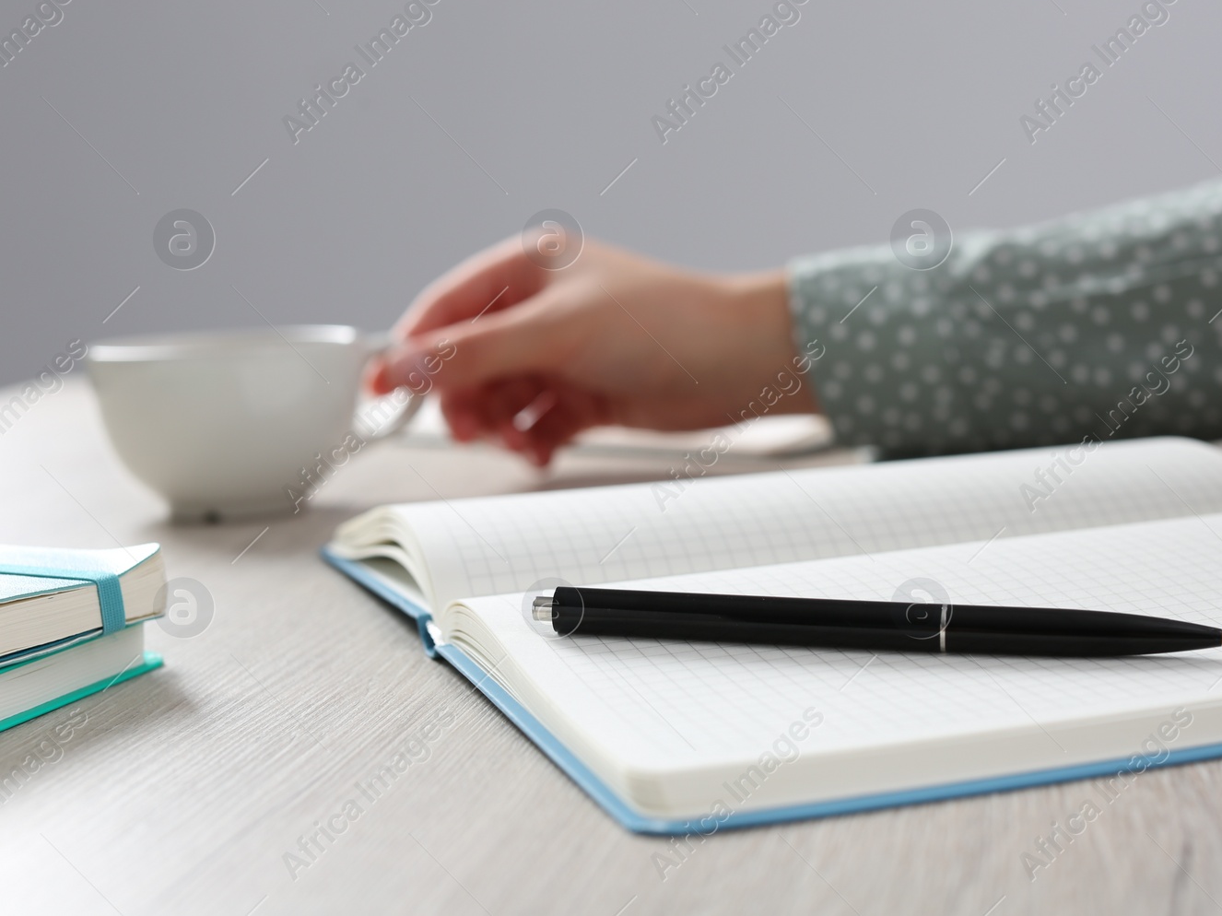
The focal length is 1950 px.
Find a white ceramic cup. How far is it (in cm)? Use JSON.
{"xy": [240, 414], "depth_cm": 58.8}
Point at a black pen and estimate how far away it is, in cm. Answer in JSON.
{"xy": [867, 621], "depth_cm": 42.6}
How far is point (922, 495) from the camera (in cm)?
52.5
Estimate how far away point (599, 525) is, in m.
0.50
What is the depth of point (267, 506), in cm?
60.8
